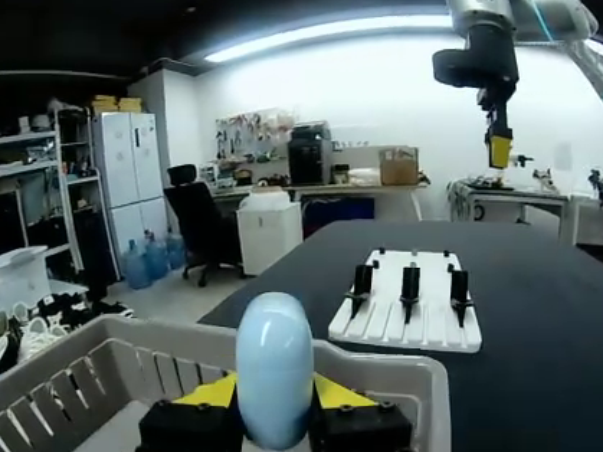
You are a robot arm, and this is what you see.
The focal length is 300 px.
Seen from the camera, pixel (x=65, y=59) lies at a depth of 2.22 meters.
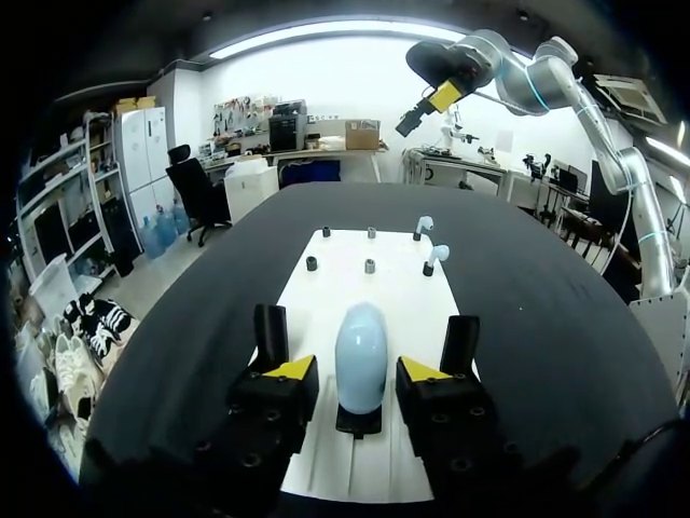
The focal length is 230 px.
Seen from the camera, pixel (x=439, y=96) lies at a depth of 0.19 meters.
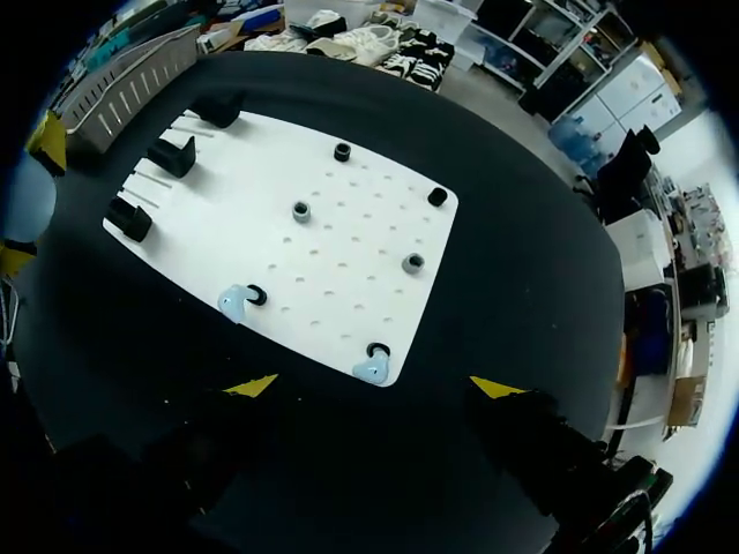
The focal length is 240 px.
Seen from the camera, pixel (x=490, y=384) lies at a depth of 0.09 meters.
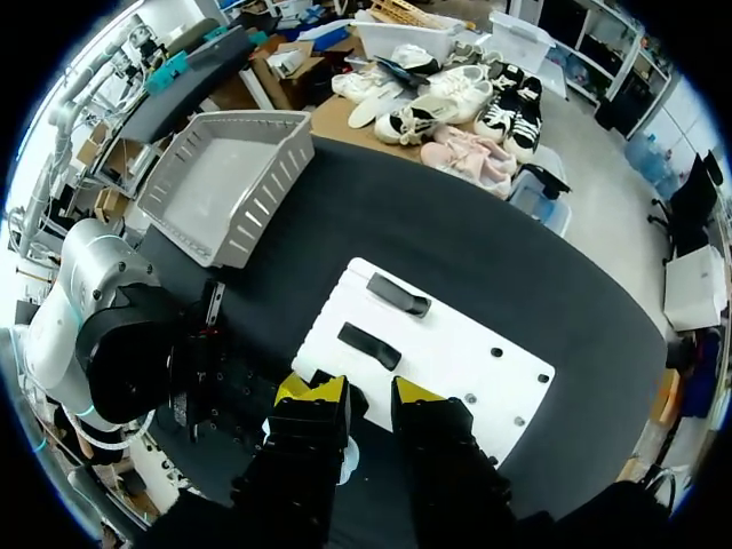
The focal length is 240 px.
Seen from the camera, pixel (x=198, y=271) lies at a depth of 0.32 meters.
